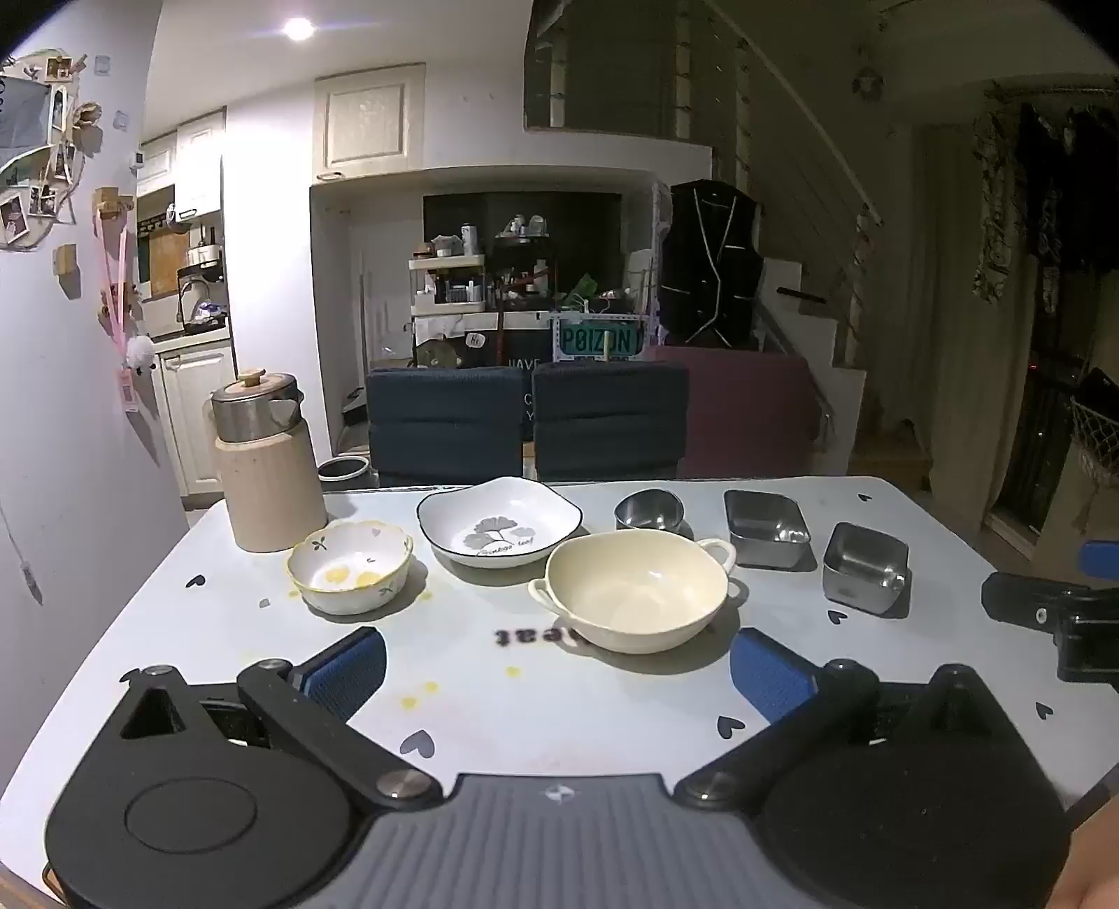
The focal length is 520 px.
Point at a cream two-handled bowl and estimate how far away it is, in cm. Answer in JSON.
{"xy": [635, 586], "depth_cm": 55.0}
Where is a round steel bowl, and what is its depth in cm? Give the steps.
Location: (649, 509)
Endpoints: (616, 507), (683, 511)
Apparent span = √((683 - 616)² + (511 - 507)²) = 67 px
Actual span ≈ 8.8 cm
Distance = focal length · actual span / apparent span = 520 · 8.8 / 67 = 68.3 cm
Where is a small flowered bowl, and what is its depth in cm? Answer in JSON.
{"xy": [350, 565], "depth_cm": 58.7}
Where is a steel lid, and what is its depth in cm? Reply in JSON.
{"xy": [253, 412], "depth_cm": 54.3}
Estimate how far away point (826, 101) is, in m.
1.649
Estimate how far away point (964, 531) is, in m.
2.164
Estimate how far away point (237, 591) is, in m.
0.533
